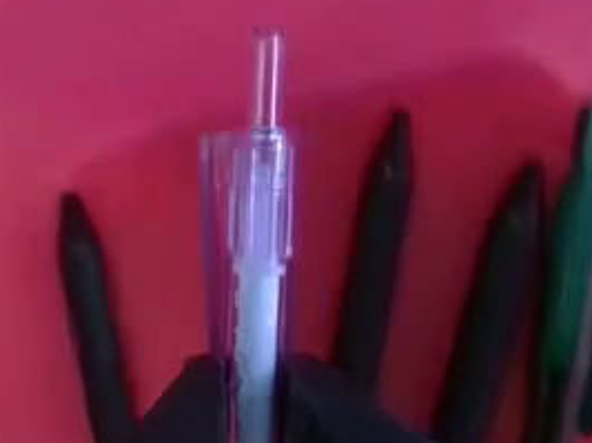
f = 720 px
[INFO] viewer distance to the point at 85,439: 0.147 meters
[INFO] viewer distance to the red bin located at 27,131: 0.151 meters
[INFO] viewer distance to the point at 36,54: 0.152 meters
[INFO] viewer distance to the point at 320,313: 0.144 meters
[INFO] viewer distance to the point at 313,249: 0.145 meters
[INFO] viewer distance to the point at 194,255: 0.147 meters
